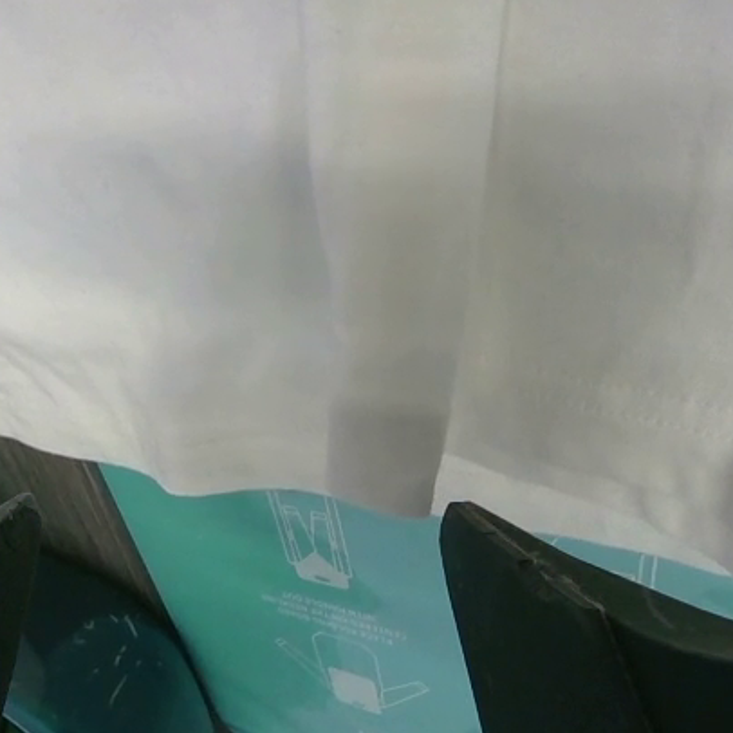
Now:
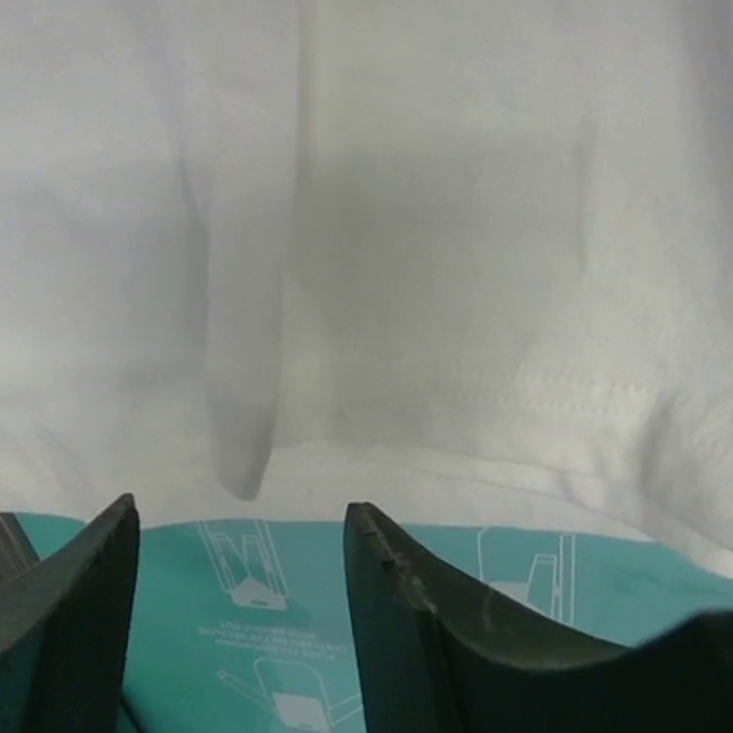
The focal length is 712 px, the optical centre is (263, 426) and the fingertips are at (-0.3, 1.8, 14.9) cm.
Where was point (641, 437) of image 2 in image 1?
[732, 463]
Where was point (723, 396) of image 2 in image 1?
out of view
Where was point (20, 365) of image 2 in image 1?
[109, 321]
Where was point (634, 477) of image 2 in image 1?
[718, 504]
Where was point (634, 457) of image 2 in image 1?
[721, 483]
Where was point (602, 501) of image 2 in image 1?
[680, 524]
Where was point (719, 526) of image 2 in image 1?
out of view
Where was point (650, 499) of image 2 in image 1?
out of view
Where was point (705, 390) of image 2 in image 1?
out of view
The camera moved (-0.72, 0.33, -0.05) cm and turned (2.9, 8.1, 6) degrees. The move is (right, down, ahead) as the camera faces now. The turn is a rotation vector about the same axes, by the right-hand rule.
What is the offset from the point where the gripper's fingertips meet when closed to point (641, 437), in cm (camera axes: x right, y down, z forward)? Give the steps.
In image 1: (732, 463)
Lens distortion: small
Corrected for the turn = (732, 463) rotated by (-2.9, -8.1, -6) degrees = (603, 454)
Disparity in x = 603 - 641 = -38 px
Pixels from centre = 603 - 263 = 340 px
Depth = (focal length × move right - pixels from centre × move ahead) / disparity = (712 × (-0.72) - 340 × (-0.05)) / (-38) = (-512.64 - (-17)) / (-38) = -495.64 / (-38) = 13.0 cm
Right of the camera = (x - centre x) × depth / focal length = (641 - 263) × 13.0 / 712 = 6.9 cm
Down from the camera = (y - centre y) × depth / focal length = (437 - 426) × 13.0 / 712 = 0.2 cm
From the fingertips = (right, down, depth) - fingertips = (6.9, 0.2, 13.0) - (-0.3, 1.8, 14.9) = (7.2, -1.6, -1.9) cm
If I closed now, would that point be between the fingertips? no
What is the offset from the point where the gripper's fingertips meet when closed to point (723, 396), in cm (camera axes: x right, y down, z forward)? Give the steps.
In image 1: out of view, so can't triangulate
Estimated depth ≈ 13.0 cm
Right of the camera = (x - centre x) × depth / focal length = (723 - 263) × 13.0 / 712 = 8.4 cm
Down from the camera = (y - centre y) × depth / focal length = (396 - 426) × 13.0 / 712 = -0.5 cm
From the fingertips = (right, down, depth) - fingertips = (8.4, -0.5, 13.0) - (-0.3, 1.8, 14.9) = (8.7, -2.3, -1.9) cm
If I closed now, would that point be between the fingertips? no
